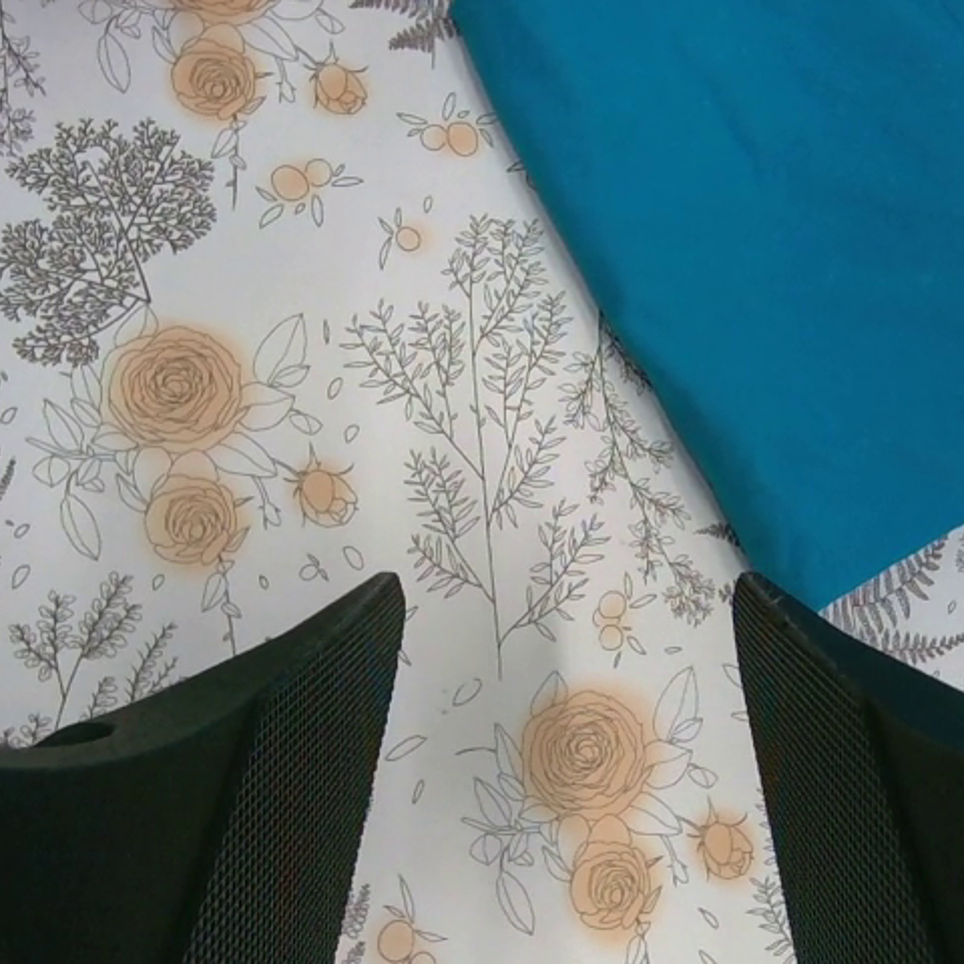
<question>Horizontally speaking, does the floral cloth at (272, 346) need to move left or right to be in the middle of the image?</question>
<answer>right</answer>
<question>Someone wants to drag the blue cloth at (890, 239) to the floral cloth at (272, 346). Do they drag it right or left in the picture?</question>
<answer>left</answer>
